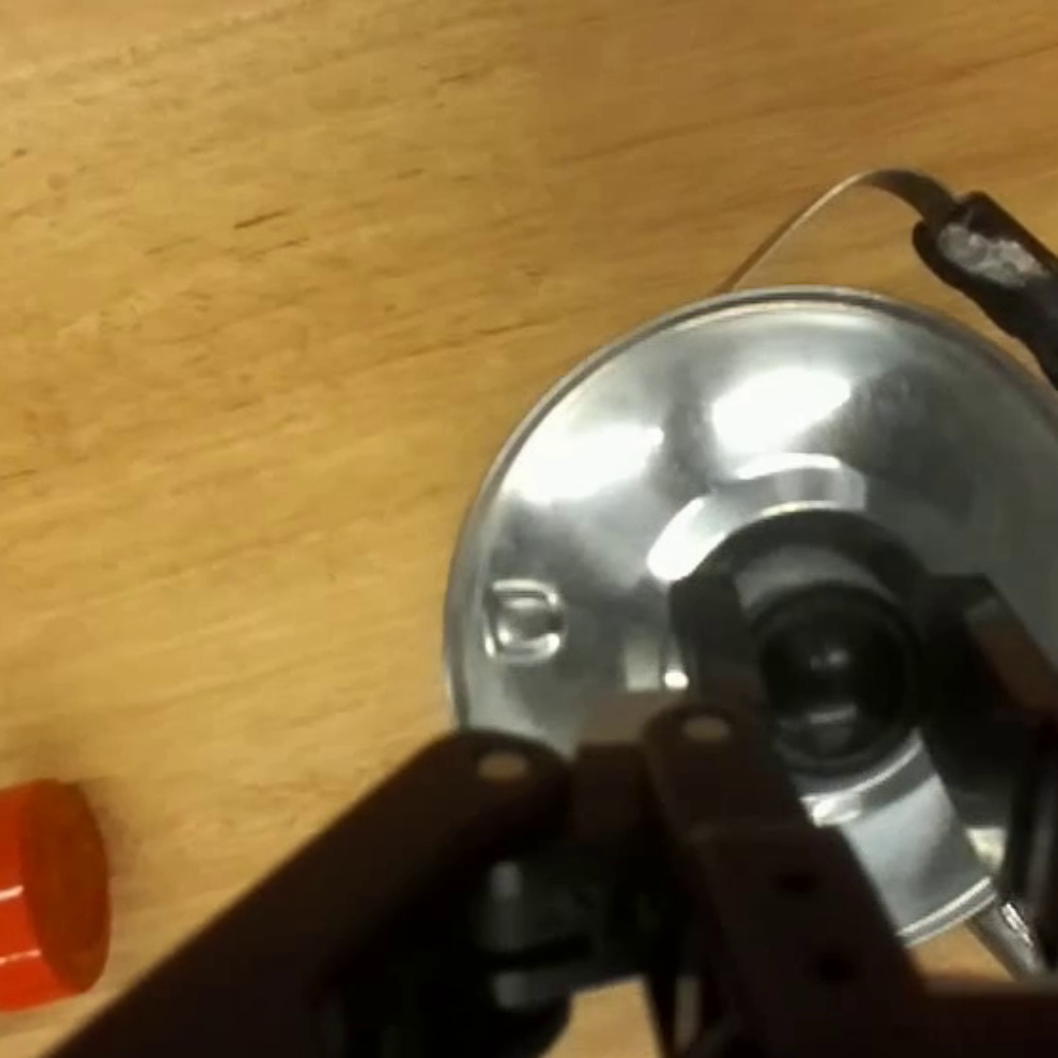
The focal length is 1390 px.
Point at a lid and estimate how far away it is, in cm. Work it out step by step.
Location: (21, 856)
Opposite edges: (17, 787), (37, 1006)
Apparent size = sqrt((37 - 17)**2 + (1006 - 787)**2) = 220 px
True size ~ 4.3 cm
Distance from the camera = focal length * true size / apparent size = 1390 * 4.3 / 220 = 27.2 cm
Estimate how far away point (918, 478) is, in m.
0.179
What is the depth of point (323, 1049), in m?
0.089
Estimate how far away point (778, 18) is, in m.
0.282
